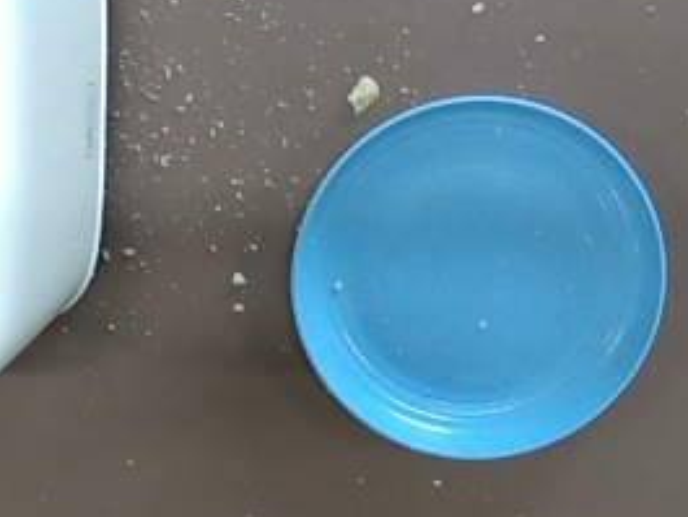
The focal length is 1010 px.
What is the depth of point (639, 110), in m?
0.540
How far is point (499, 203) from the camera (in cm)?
54.1
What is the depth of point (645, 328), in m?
0.537
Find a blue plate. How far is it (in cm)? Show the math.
Location: (479, 258)
Opposite edges: (348, 408), (611, 145)
Span in the image = √((611 - 348)² + (408 - 145)²) = 372 px
True span ≈ 19.6 cm
Depth = focal length × true span / span in the image = 1010 × 19.6 / 372 = 53.2 cm
